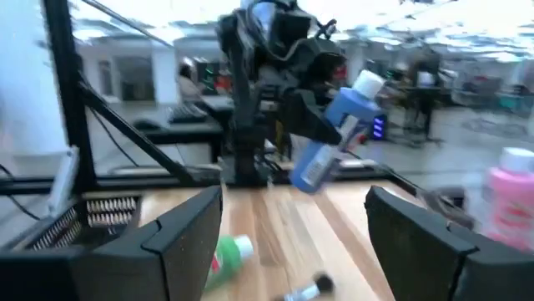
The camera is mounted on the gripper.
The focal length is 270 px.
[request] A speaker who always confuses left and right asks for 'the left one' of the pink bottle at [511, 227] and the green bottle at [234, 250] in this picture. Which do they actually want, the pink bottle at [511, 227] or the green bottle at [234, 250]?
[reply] the pink bottle
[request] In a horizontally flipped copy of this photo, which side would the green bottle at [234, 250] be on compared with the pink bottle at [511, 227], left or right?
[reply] right
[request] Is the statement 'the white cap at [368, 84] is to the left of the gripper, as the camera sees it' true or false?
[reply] false
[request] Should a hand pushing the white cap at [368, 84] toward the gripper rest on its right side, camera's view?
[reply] yes
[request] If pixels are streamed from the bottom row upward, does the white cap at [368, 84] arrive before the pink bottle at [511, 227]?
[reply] no
